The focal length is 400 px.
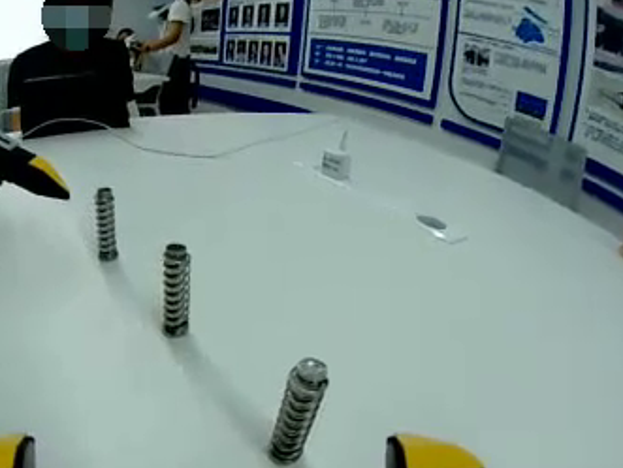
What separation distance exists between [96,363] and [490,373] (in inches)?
10.03

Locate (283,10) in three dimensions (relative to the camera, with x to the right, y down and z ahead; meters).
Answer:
(-0.132, -1.841, 2.911)

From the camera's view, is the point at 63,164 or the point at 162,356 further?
the point at 63,164

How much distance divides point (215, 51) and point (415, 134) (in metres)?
2.441

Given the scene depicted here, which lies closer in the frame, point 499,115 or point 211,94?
point 499,115

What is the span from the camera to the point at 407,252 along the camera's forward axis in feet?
1.308

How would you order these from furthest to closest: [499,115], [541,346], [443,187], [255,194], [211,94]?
[211,94], [499,115], [443,187], [255,194], [541,346]

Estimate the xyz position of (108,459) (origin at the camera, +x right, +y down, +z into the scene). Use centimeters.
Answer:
(-8.4, 10.1, 13.7)

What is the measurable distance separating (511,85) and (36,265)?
7.261ft

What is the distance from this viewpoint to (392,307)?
0.302 meters

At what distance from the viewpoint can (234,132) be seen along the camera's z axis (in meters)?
0.780

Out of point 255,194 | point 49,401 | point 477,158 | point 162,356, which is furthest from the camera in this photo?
point 477,158

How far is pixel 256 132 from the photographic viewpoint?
2.693 feet

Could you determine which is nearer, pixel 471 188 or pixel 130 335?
pixel 130 335

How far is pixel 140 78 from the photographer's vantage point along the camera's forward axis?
202.2 cm

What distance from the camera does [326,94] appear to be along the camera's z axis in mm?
2819

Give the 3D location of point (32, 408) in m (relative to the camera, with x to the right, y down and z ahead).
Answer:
(-0.132, 0.087, 0.145)

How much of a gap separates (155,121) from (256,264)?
2.077 feet

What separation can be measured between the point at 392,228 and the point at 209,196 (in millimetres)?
211

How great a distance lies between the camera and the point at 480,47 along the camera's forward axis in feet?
6.225

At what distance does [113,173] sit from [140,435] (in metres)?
0.398

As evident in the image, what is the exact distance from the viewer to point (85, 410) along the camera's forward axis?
15.7 centimetres

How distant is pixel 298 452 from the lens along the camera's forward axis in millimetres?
162
